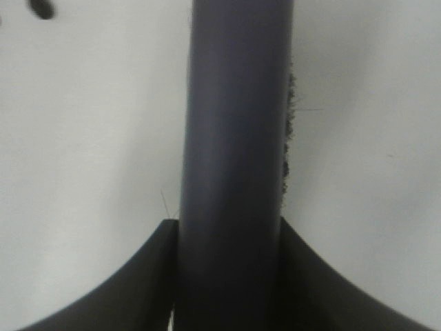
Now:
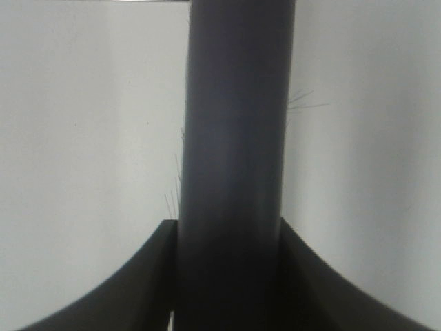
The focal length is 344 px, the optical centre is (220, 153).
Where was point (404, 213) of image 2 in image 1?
out of view
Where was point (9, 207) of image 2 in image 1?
hidden
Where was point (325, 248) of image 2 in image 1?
out of view
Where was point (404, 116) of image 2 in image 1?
out of view
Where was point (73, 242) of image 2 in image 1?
hidden
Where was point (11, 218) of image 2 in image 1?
hidden
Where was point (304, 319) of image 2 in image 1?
on the gripper
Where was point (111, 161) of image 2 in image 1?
[407, 214]
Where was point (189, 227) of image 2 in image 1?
on the gripper
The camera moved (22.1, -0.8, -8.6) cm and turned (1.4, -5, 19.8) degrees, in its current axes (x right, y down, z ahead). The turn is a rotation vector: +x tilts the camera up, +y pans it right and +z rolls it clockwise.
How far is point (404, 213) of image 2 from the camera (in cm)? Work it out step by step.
Same point in image 1: out of view, so can't triangulate
Depth by eye ≈ 29.4 cm
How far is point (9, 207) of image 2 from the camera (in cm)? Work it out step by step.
Same point in image 1: hidden, so can't triangulate
Depth by eye ≈ 27.8 cm
